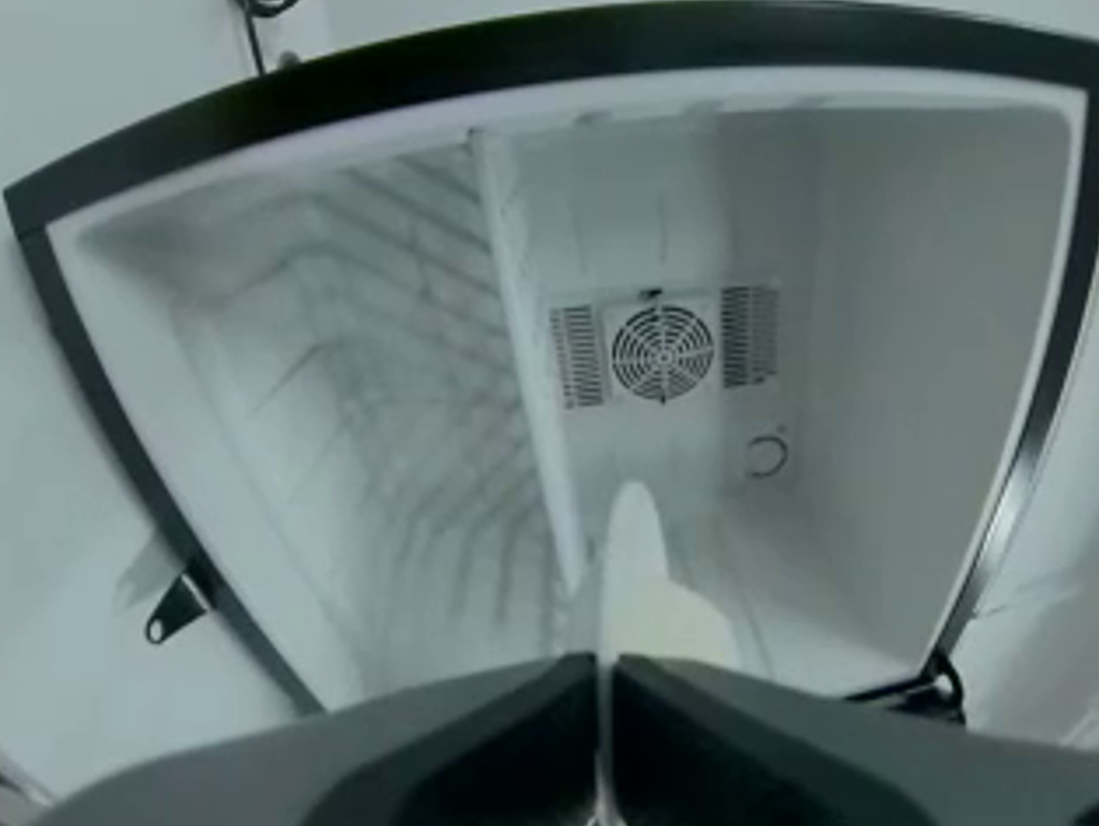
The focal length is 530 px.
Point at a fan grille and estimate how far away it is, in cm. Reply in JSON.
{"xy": [663, 351], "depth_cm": 40.5}
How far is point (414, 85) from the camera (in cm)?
13.9
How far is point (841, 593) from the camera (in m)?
0.390
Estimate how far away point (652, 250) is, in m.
0.379
